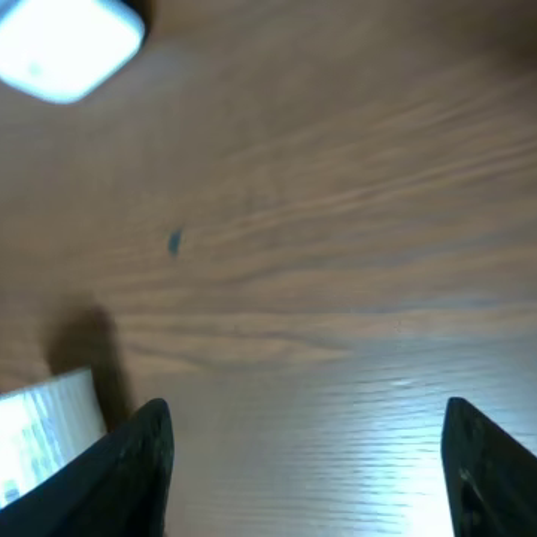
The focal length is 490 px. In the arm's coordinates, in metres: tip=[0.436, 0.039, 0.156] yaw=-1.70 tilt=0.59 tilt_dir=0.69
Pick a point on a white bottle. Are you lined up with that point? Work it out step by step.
White bottle: pixel (52, 44)
Spot straight below the gripper: (447, 326)
Gap right in the picture ≈ -0.223 m
Gap up in the picture ≈ 0.161 m
Picture right, in the arm's axes = (cos(yaw), sin(yaw)) = (cos(-1.70), sin(-1.70)) = (-0.129, -0.992)
Picture up, in the arm's axes = (-sin(yaw), cos(yaw)) = (0.992, -0.129)
Move = gap right · picture right + gap up · picture up = -0.223 · (-0.129, -0.992) + 0.161 · (0.992, -0.129) = (0.188, 0.200) m
Goal = tip + move = (0.436, 0.039) + (0.188, 0.200) = (0.624, 0.239) m
Distance to move = √(0.188² + 0.200²) = 0.274 m
Lined up (within 0.02 m)? 0.274 ≥ 0.02, so no
